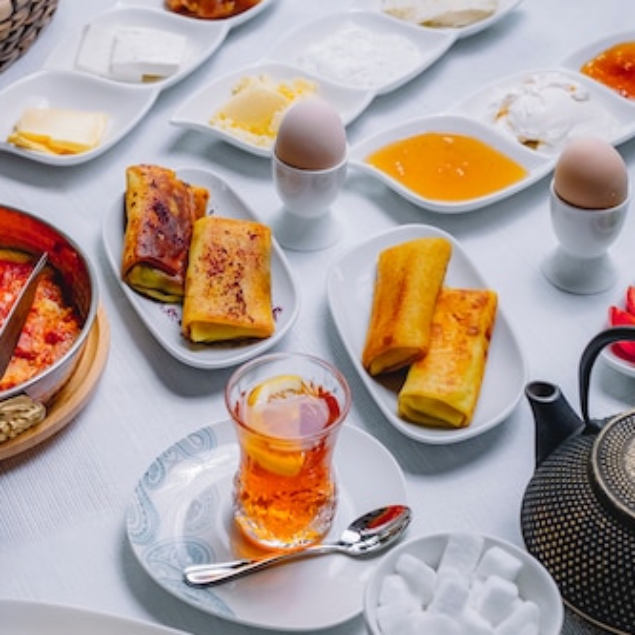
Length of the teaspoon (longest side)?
12.1 cm.

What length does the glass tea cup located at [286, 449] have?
10.1 cm.

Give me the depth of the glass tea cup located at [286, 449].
93.1 cm.

